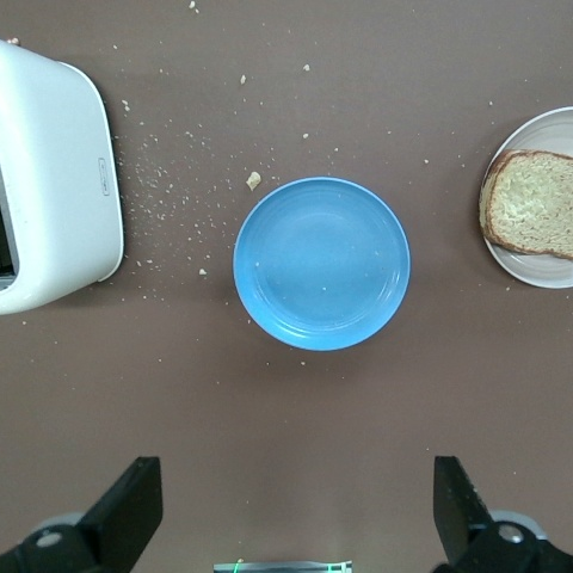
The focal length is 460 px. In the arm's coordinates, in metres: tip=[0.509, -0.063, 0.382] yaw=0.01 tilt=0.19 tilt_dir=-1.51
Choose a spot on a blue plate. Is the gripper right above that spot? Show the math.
Blue plate: pixel (322, 250)
Spot straight below the gripper: (315, 253)
Offset right in the picture ≈ 0.008 m
Offset up in the picture ≈ 0.004 m
Picture right, in the arm's axes = (cos(yaw), sin(yaw)) = (cos(0.01), sin(0.01)) = (1.000, 0.010)
Picture up, in the arm's axes = (-sin(yaw), cos(yaw)) = (-0.010, 1.000)
Move = offset right × picture right + offset up × picture up = 0.008 × (1.000, 0.010) + 0.004 × (-0.010, 1.000) = (0.008, 0.004) m
Goal = tip + move = (0.509, -0.063) + (0.008, 0.004) = (0.517, -0.059) m
Length of the move = √(0.008² + 0.004²) = 0.009 m
Lined up (within 0.02 m)? 0.009 < 0.02, so yes
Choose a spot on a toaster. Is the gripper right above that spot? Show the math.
Toaster: pixel (31, 217)
Spot straight below the gripper: (315, 253)
Offset right in the picture ≈ -0.221 m
Offset up in the picture ≈ 0.065 m
Picture right, in the arm's axes = (cos(yaw), sin(yaw)) = (cos(0.01), sin(0.01)) = (1.000, 0.010)
Picture up, in the arm's axes = (-sin(yaw), cos(yaw)) = (-0.010, 1.000)
Move = offset right × picture right + offset up × picture up = -0.221 × (1.000, 0.010) + 0.065 × (-0.010, 1.000) = (-0.222, 0.063) m
Goal = tip + move = (0.509, -0.063) + (-0.222, 0.063) = (0.287, 0.000) m
Length of the move = √((-0.222)² + 0.063²) = 0.231 m
Lined up (within 0.02 m)? 0.231 ≥ 0.02, so no
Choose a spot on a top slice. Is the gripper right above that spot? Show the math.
Top slice: pixel (541, 196)
Spot straight below the gripper: (315, 253)
Offset right in the picture ≈ 0.244 m
Offset up in the picture ≈ 0.063 m
Picture right, in the arm's axes = (cos(yaw), sin(yaw)) = (cos(0.01), sin(0.01)) = (1.000, 0.010)
Picture up, in the arm's axes = (-sin(yaw), cos(yaw)) = (-0.010, 1.000)
Move = offset right × picture right + offset up × picture up = 0.244 × (1.000, 0.010) + 0.063 × (-0.010, 1.000) = (0.243, 0.065) m
Goal = tip + move = (0.509, -0.063) + (0.243, 0.065) = (0.752, 0.002) m
Length of the move = √(0.243² + 0.065²) = 0.252 m
Lined up (within 0.02 m)? 0.252 ≥ 0.02, so no
